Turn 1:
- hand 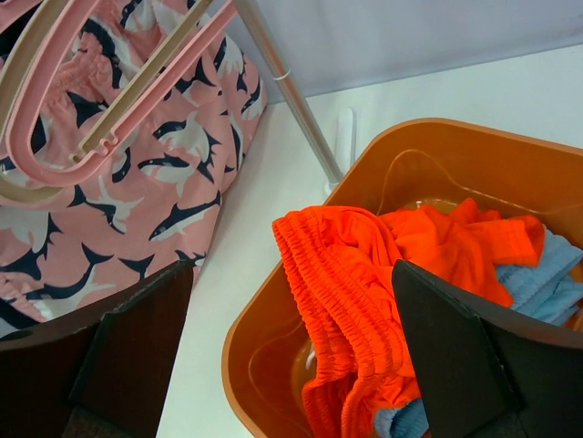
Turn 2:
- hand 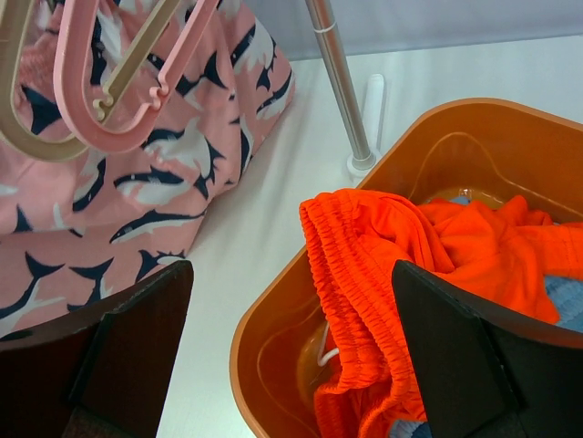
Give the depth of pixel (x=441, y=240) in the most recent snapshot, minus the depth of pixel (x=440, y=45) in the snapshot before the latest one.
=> -35.9 centimeters.
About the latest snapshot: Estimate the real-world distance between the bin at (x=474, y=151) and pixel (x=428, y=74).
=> 27.0 centimeters.
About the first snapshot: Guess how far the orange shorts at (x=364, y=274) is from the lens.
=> 34.7 centimeters.
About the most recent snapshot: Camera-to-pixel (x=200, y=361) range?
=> 49.3 centimeters.
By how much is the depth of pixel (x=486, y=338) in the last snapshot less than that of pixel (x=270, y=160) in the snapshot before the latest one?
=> 64.5 centimeters.
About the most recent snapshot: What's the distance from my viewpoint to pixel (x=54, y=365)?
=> 6.6 centimeters.
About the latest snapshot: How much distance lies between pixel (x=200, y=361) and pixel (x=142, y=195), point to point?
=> 24.1 centimeters.
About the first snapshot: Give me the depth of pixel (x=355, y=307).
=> 32.4 centimeters.
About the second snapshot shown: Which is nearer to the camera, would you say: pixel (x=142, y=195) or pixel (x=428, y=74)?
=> Pixel (x=142, y=195).
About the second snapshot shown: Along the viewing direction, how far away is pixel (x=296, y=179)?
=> 58.7 centimeters.
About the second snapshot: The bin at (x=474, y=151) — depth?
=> 40.8 centimeters.
